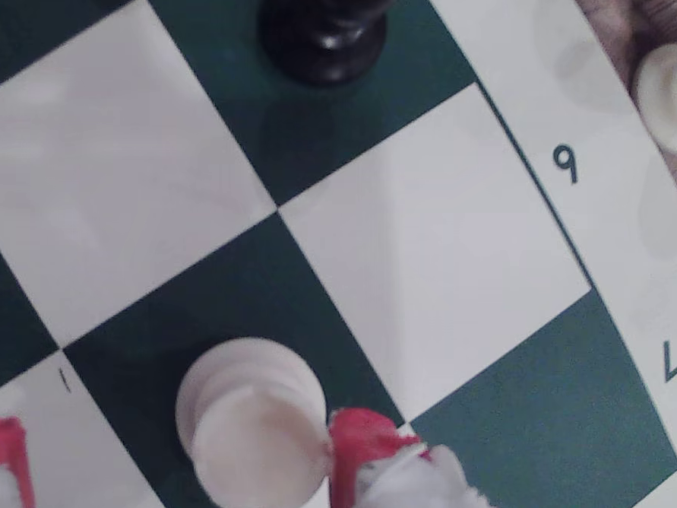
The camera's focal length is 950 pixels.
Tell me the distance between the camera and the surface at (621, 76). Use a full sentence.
Seen from the camera, the surface at (621, 76) lies at a depth of 14.7 cm.
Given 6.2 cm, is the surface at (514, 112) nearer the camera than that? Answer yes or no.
no
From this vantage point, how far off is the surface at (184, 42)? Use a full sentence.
Along the camera's viewing axis, the surface at (184, 42) is 13.3 cm out.
